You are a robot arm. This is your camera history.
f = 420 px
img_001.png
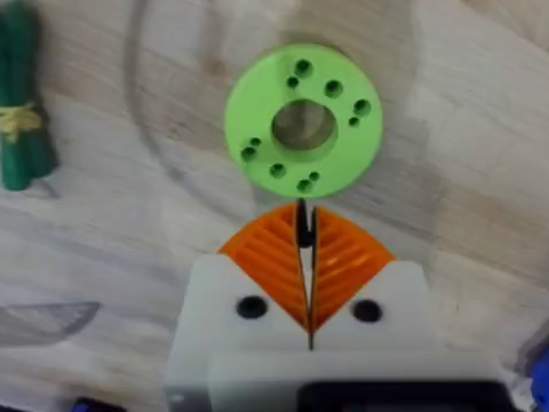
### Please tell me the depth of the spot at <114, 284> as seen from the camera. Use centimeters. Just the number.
31.8

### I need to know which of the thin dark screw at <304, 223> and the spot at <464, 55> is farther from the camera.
spot at <464, 55>

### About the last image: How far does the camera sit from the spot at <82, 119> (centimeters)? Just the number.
25.3

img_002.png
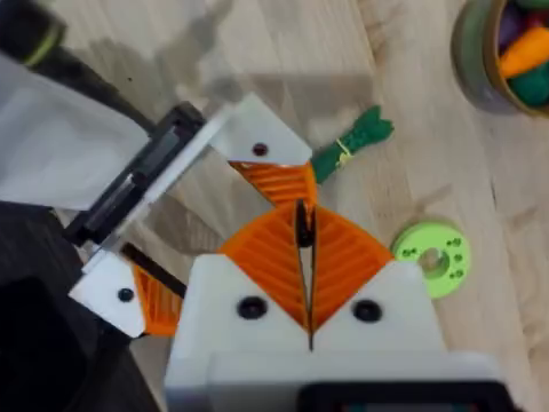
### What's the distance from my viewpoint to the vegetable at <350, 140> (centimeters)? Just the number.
41.6

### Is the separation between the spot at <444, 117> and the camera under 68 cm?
yes

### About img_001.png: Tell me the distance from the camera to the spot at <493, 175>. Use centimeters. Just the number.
26.7

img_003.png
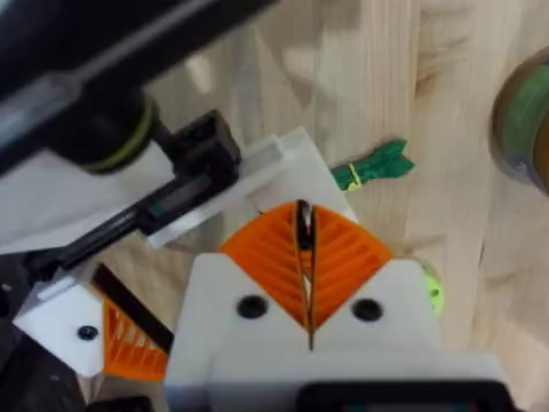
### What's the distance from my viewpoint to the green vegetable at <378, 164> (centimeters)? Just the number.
37.6

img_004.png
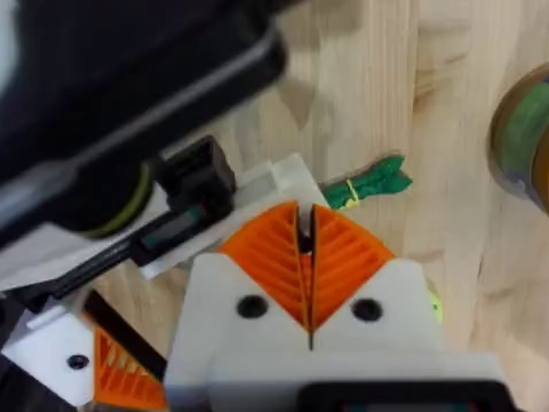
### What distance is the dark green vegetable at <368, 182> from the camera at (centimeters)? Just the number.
37.3

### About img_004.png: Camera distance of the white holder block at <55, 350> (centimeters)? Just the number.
21.3

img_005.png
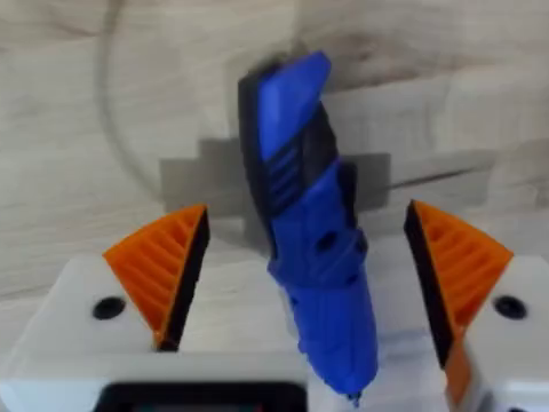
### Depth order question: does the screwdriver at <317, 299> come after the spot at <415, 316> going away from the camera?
no

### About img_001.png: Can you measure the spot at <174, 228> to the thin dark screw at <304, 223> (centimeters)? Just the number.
13.6

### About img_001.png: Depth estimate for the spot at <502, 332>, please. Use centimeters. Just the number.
33.9

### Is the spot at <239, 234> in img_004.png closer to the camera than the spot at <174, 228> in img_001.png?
yes

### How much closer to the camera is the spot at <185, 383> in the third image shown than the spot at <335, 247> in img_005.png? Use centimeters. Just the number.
9.8

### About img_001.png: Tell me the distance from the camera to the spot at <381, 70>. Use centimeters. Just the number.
23.4

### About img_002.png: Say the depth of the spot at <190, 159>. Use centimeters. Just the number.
23.7

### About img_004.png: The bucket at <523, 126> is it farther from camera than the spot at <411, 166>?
no

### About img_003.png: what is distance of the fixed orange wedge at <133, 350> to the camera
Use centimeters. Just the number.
24.8

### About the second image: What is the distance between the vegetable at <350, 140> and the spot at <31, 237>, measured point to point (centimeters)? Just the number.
121.2

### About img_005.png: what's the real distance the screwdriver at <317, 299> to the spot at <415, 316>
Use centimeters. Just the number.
9.7

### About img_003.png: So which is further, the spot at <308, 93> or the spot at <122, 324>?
spot at <308, 93>

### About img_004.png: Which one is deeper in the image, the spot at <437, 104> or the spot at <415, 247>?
spot at <415, 247>

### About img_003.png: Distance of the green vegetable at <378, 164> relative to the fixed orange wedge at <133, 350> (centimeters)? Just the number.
24.9

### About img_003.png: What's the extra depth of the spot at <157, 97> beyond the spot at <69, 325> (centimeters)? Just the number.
13.1

